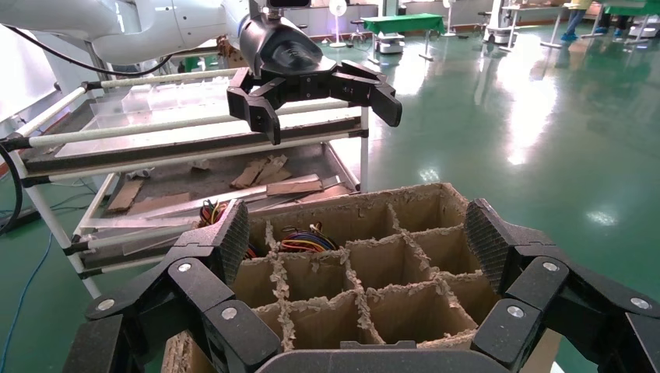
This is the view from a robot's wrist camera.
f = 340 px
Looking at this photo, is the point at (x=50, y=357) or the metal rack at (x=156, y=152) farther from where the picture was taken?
point at (x=50, y=357)
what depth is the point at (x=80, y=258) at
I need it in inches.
48.0
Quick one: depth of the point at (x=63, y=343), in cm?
138.2
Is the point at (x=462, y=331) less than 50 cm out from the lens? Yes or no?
yes
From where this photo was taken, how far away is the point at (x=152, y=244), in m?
1.265
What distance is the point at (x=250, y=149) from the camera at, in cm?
113.0
